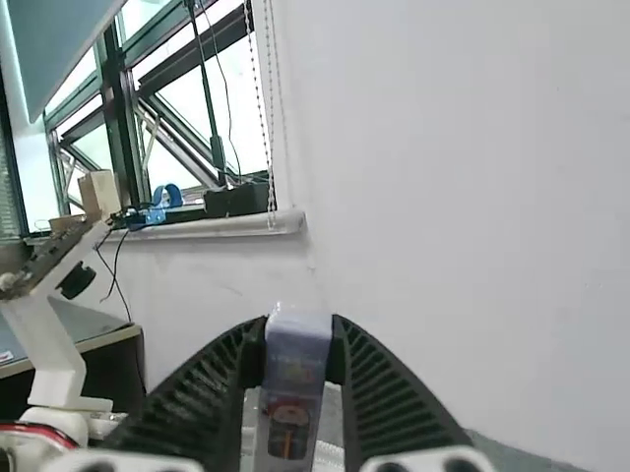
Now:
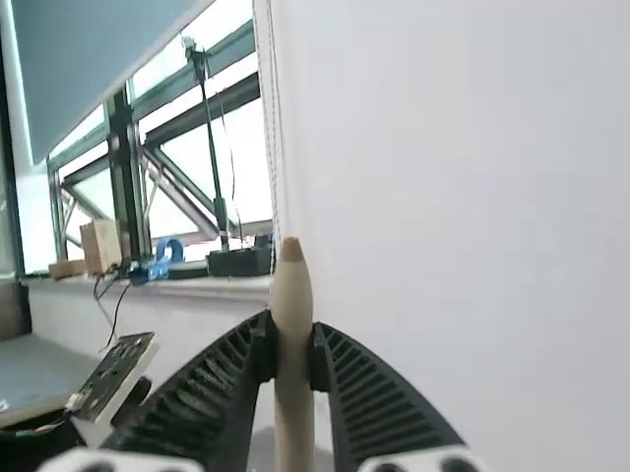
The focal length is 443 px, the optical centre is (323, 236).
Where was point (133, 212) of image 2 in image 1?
[131, 164]
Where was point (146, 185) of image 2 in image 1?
[143, 136]
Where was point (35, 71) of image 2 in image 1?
[25, 21]
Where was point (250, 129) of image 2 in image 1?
[244, 66]
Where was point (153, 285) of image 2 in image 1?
[150, 230]
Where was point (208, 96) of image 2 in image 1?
[200, 32]
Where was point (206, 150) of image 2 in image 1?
[200, 93]
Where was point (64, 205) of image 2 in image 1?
[64, 164]
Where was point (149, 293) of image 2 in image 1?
[147, 239]
